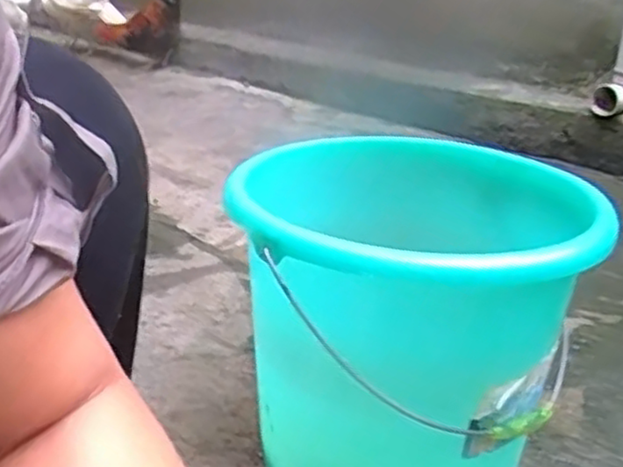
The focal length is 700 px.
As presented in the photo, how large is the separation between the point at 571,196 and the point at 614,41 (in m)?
1.291

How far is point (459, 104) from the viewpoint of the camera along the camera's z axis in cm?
213.3

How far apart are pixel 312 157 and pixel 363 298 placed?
0.344 m

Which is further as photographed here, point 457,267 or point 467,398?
point 467,398

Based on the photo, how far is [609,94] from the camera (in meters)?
1.877

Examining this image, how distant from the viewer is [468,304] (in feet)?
1.687

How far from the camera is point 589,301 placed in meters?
1.342

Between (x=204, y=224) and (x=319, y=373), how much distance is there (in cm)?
115.0

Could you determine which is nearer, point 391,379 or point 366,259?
point 366,259

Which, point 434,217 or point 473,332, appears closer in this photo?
point 473,332

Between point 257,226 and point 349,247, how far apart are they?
9.2 centimetres

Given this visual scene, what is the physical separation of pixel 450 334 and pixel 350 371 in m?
0.084

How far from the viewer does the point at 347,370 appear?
0.556 meters

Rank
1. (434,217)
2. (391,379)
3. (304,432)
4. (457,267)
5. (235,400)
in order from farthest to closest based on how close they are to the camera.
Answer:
(235,400) > (434,217) > (304,432) > (391,379) > (457,267)

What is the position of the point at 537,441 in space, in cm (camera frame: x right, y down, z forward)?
(26.3, 24.3, 83.3)

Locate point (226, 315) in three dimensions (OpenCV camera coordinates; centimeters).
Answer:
(-13.3, 12.9, 109.1)

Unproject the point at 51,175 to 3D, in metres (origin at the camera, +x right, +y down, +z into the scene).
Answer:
(-0.103, -0.023, 0.271)

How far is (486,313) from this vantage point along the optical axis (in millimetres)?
525

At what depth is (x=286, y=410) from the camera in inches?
25.60

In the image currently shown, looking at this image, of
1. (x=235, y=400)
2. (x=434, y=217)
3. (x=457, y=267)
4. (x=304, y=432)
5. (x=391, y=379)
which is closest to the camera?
(x=457, y=267)

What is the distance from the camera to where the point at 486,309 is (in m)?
0.522

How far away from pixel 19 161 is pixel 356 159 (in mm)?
613

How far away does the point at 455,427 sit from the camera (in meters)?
0.584
